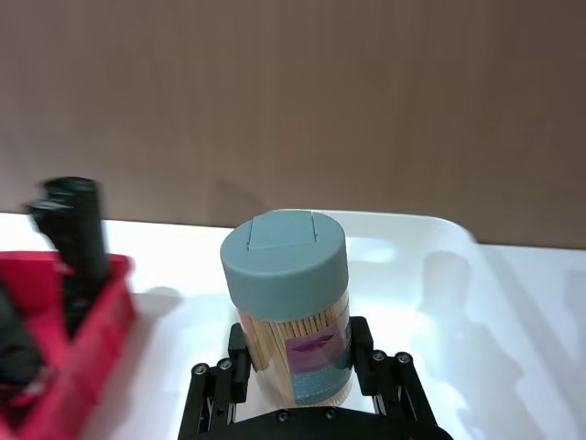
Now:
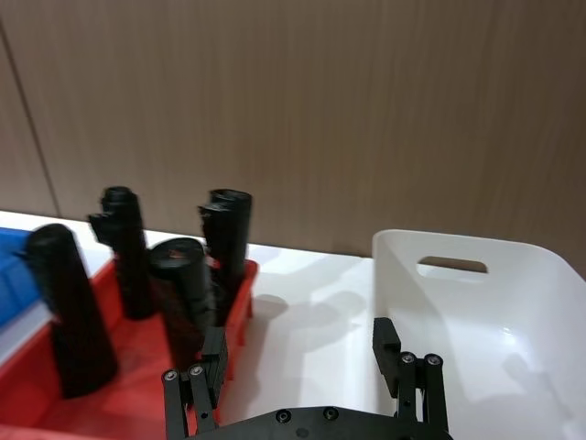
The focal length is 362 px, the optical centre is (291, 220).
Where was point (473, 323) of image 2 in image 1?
[380, 302]
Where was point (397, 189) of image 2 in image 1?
[301, 156]
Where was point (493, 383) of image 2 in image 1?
hidden
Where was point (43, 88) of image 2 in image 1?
out of view
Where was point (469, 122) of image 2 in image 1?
[371, 75]
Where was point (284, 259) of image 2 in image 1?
[186, 242]
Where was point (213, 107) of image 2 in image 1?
[71, 69]
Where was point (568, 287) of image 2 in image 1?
[466, 265]
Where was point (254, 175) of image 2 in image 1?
[138, 149]
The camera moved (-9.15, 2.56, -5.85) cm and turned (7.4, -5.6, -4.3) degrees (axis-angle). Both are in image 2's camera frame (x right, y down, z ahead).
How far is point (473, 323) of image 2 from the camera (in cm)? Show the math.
Match in image 1: (380, 302)
Lens distortion: small
Corrected for the turn = (380, 302) rotated by (-7.4, 5.6, 4.3) degrees = (414, 365)
Disparity in x = 414 - 473 = -59 px
Pixels from centre = 414 - 291 = 123 px
Depth = (focal length * move right - pixels from centre * move ahead) / disparity = (362 * (-9.15) - 123 * (-5.85)) / (-59) = (-3312.3 - (-719.55)) / (-59) = -2592.75 / (-59) = 43.9 cm
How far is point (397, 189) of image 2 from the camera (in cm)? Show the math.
Match in image 1: (301, 156)
Lens distortion: small
Corrected for the turn = (301, 156) rotated by (-7.4, 5.6, 4.3) degrees = (339, 205)
Disparity in x = 339 - 397 = -58 px
Pixels from centre = 339 - 291 = 48 px
Depth = (focal length * move right - pixels from centre * move ahead) / disparity = (362 * (-9.15) - 48 * (-5.85)) / (-58) = (-3312.3 - (-280.8)) / (-58) = -3031.5 / (-58) = 52.3 cm
